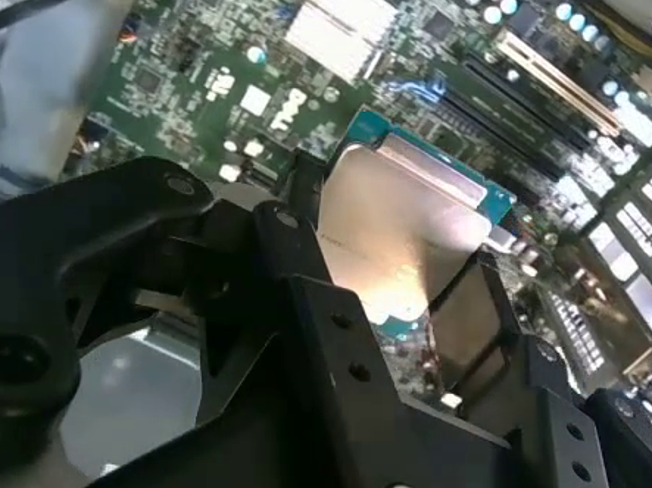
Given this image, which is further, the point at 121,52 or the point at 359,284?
the point at 121,52

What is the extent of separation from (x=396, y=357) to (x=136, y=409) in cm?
17.6

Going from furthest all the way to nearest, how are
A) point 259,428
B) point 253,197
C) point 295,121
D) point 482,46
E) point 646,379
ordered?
point 295,121, point 482,46, point 646,379, point 253,197, point 259,428

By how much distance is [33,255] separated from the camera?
78mm

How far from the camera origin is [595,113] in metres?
0.30

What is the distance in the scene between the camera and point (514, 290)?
38.3 centimetres

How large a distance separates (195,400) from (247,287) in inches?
12.58

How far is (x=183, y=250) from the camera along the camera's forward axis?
102 millimetres

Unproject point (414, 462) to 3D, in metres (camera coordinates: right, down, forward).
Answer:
(0.011, 0.026, 0.068)

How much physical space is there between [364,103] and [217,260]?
23.6 centimetres

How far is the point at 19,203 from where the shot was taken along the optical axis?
3.36 inches

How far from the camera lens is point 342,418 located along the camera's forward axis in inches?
2.73

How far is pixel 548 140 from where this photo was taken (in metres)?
0.33

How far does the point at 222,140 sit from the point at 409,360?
20.1cm

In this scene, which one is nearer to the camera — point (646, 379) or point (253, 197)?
point (253, 197)

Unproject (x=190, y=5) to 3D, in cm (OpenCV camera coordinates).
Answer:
(-6.8, -12.2, 30.3)

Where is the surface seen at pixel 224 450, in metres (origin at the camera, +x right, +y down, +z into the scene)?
(-0.012, 0.024, 0.069)

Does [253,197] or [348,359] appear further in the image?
[253,197]

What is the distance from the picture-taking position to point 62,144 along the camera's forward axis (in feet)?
1.18

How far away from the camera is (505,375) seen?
4.49 inches

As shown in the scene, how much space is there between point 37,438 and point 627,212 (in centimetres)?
34.1

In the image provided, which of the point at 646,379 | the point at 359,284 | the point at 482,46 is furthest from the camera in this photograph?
the point at 482,46

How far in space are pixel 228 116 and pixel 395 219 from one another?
0.701ft
